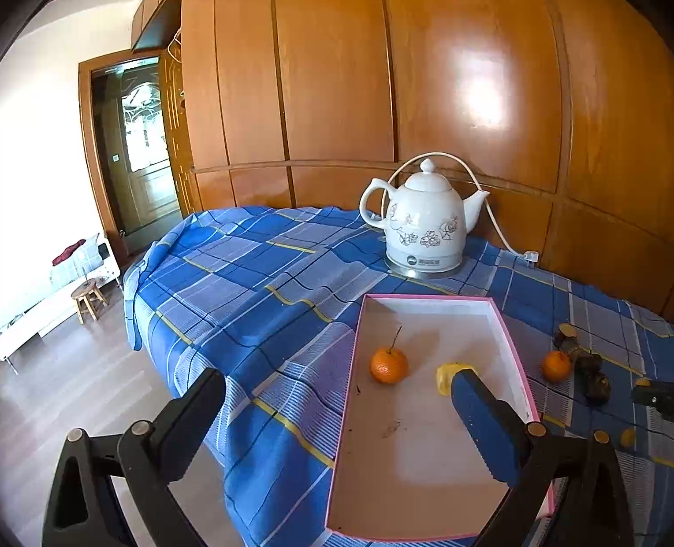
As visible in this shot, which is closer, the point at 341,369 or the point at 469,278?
the point at 341,369

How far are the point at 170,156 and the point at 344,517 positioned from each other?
116.98 inches

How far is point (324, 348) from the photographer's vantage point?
1.040 ft

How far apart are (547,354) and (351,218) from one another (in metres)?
0.58

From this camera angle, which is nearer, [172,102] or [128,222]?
[172,102]

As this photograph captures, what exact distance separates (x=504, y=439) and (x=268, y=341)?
30.1cm

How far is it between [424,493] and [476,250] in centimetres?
50.8

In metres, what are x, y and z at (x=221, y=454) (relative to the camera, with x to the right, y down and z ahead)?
(-0.129, 0.198, 0.231)

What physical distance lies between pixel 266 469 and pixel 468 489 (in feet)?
0.60

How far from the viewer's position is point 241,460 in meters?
0.21

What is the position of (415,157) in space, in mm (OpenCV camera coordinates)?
(184, -276, 577)

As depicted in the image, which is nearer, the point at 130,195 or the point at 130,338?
the point at 130,338

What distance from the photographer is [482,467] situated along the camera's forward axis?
17.2 centimetres

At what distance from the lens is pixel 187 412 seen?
0.07m

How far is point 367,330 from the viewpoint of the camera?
34.9 centimetres

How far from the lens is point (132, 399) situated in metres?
0.83

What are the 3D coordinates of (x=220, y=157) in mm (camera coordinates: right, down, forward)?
(-512, -519, 1046)

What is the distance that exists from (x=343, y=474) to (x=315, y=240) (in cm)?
52.1

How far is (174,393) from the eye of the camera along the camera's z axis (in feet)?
1.14

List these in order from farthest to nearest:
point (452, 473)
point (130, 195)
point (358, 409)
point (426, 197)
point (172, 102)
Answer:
1. point (130, 195)
2. point (172, 102)
3. point (426, 197)
4. point (358, 409)
5. point (452, 473)

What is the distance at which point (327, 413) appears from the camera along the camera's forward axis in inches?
9.84

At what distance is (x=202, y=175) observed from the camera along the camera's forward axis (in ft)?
3.97

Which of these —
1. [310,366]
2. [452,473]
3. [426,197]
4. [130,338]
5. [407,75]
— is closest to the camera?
[452,473]
